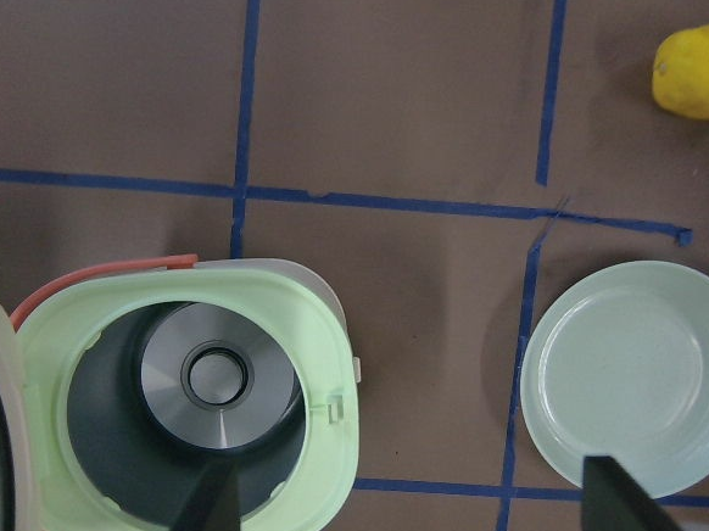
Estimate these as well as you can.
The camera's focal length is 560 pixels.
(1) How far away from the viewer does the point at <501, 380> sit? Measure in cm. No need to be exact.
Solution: 47 cm
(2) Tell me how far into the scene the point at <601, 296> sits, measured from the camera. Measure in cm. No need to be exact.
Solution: 46 cm
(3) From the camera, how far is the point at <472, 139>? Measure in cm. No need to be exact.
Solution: 46 cm
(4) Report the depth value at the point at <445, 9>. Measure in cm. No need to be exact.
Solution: 45 cm
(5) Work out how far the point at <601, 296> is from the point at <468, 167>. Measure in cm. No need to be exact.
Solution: 15 cm
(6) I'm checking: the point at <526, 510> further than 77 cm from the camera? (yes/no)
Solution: no
